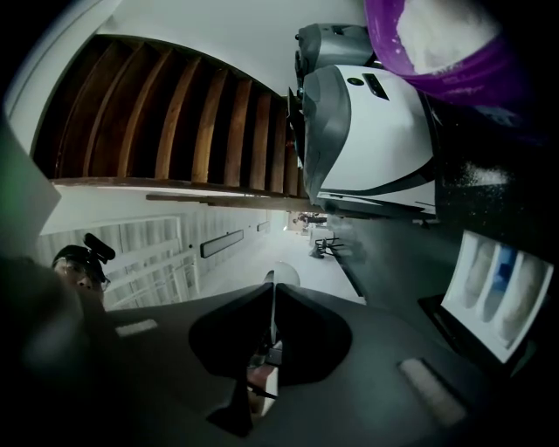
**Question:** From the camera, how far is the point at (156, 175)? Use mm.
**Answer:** 696

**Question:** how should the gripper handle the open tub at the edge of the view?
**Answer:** keep it upright and grip it gently by the side so the white contents don't spill out.

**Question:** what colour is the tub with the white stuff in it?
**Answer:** the tub is purple.

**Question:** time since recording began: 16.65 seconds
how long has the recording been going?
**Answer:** it's been going for 16.65 seconds.

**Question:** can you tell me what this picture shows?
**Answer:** it's a fisheye view past a dark gripper over a dark surface, with an open tub of white stuff, a white and grey machine, a white tray with compartments, a wooden staircase and a person wearing something on their head off to one side.

